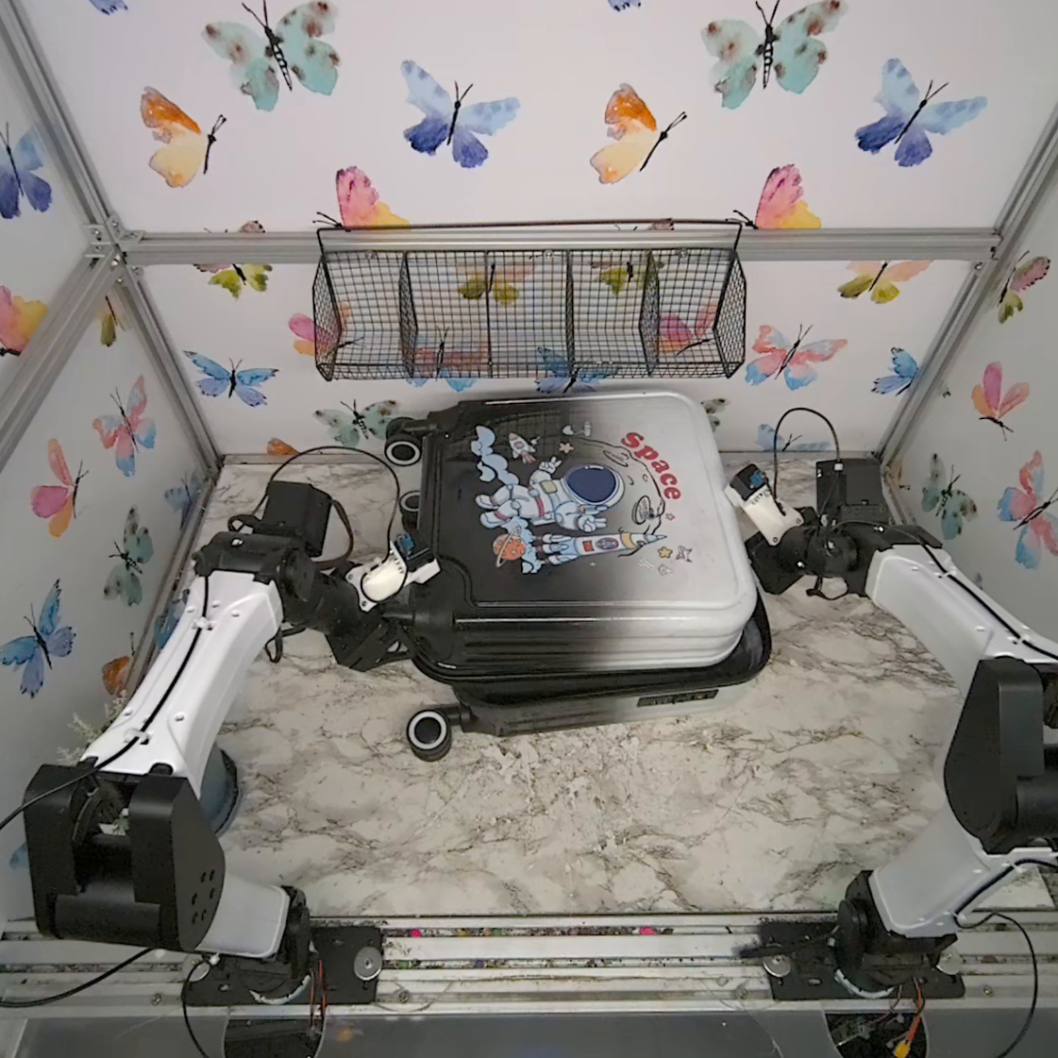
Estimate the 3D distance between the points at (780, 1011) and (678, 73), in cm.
102.2
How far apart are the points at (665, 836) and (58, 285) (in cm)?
99.7
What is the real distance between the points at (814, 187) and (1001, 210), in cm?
25.0
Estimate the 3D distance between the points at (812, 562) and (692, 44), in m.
0.591
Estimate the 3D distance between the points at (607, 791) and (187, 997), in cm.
49.9
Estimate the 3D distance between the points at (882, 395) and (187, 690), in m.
1.135
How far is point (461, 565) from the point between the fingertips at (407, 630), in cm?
10.4
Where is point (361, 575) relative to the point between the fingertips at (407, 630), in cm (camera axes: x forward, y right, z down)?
-9.5, -3.2, -7.1
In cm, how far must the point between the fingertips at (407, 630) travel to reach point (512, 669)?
12.8
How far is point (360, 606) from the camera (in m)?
0.723
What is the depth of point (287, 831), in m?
0.845
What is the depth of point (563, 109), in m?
0.853
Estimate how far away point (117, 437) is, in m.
1.012
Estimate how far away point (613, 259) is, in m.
0.956
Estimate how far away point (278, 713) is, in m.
0.939
